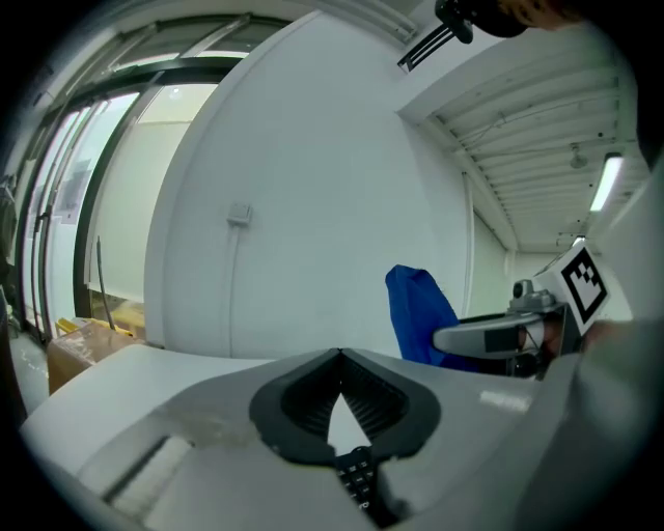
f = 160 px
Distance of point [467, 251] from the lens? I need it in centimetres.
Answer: 132.8 centimetres.
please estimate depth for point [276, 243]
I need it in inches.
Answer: 23.9 inches.
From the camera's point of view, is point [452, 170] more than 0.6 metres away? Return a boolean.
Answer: True
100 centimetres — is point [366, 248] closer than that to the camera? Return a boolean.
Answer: True
